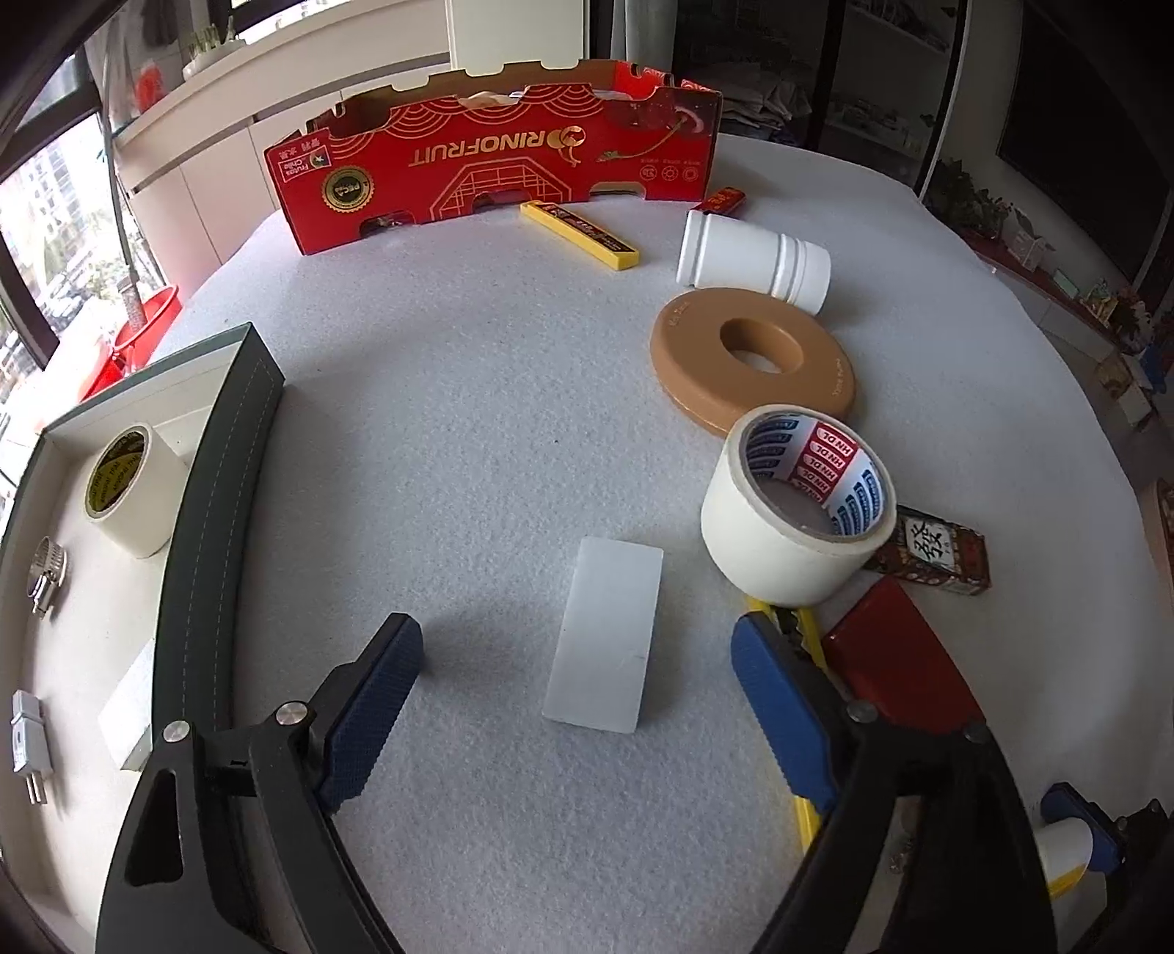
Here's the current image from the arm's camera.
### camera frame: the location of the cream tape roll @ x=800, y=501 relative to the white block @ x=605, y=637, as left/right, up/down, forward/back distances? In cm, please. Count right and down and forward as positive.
[7, -4, 2]

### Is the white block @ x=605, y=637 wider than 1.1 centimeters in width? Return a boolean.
true

